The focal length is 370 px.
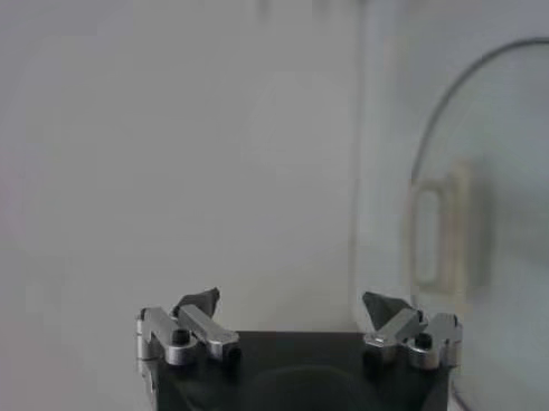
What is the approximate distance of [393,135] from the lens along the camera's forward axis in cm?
49.6

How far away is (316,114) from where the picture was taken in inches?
25.56

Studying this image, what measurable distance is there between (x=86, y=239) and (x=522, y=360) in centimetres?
65.8

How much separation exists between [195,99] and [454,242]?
19.13 inches

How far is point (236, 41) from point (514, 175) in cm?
51.9

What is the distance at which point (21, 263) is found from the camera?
0.666 m

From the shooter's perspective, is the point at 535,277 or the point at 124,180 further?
the point at 124,180

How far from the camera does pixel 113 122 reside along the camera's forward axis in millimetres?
649

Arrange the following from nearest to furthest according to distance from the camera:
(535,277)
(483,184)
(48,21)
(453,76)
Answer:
1. (535,277)
2. (483,184)
3. (453,76)
4. (48,21)

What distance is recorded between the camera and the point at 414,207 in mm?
425

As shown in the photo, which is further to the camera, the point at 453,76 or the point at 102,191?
the point at 102,191

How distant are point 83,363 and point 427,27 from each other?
0.768 m

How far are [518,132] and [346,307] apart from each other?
0.479 metres

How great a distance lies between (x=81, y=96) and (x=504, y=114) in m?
0.649

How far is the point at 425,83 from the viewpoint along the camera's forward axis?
1.318 feet

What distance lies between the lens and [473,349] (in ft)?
1.030

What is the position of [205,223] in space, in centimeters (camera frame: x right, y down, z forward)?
(-12.4, 3.3, 66.1)

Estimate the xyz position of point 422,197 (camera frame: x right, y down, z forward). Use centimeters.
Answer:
(16.4, -0.9, 40.6)

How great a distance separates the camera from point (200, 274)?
66.8 cm

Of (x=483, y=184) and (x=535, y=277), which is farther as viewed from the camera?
(x=483, y=184)

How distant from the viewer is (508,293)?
0.272 meters

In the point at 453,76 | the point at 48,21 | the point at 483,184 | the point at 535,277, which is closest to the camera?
the point at 535,277

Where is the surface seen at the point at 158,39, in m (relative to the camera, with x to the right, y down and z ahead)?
(-0.203, -0.288, 0.640)
